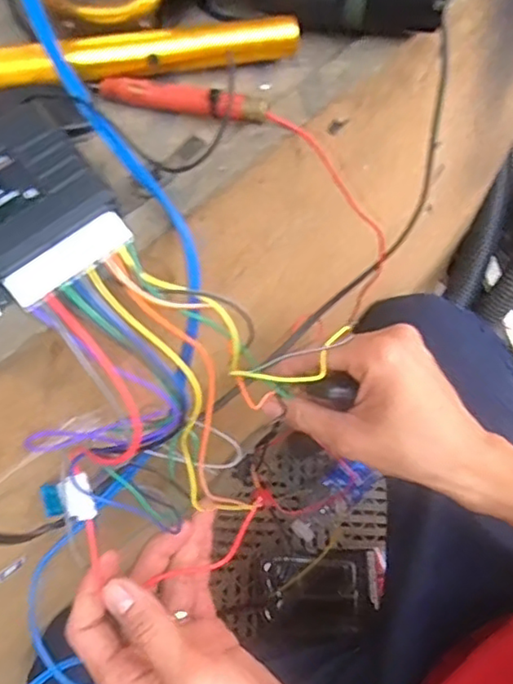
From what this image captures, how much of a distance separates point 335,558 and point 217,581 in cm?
16.5

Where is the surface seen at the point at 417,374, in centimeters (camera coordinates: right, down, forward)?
(10.0, 2.0, 38.6)

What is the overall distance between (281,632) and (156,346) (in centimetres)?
64.0

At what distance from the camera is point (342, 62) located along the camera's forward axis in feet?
1.055

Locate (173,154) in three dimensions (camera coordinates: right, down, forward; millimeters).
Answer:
(-39, -88, 297)

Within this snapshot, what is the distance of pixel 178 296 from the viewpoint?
28.2cm

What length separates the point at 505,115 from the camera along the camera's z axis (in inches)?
23.31

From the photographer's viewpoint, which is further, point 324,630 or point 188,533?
point 324,630

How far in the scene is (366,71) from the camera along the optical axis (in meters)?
0.327

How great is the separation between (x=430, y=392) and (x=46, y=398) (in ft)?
0.749

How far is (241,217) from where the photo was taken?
0.323 meters

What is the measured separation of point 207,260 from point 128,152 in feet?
0.234

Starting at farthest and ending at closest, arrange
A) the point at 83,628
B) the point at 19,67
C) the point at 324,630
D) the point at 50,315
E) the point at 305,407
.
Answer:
1. the point at 324,630
2. the point at 305,407
3. the point at 83,628
4. the point at 19,67
5. the point at 50,315

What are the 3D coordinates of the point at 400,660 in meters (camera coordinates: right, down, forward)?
(0.127, 0.283, 0.540)

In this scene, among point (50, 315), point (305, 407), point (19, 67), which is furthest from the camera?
point (305, 407)

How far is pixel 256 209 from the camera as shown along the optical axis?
13.10 inches

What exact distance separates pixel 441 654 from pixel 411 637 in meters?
0.028

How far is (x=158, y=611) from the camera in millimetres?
322

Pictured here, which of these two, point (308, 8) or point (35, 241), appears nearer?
point (35, 241)

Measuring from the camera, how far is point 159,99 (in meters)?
0.304

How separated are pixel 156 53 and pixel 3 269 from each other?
0.438 ft

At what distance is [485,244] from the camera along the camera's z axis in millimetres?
859

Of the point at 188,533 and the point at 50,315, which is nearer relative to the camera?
the point at 50,315
